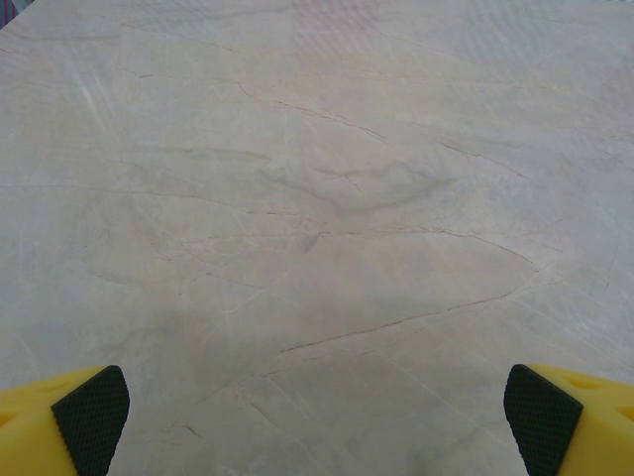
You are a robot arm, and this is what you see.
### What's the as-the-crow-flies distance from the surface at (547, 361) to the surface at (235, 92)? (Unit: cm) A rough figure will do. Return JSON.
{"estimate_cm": 22}

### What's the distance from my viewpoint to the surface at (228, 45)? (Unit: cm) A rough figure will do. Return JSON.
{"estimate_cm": 29}

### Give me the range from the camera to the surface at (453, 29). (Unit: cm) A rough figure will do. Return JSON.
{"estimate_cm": 31}

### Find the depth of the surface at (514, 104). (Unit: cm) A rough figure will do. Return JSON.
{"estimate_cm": 25}

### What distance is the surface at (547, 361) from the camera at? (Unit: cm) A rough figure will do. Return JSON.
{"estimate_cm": 15}

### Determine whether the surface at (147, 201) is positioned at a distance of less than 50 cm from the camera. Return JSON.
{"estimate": true}

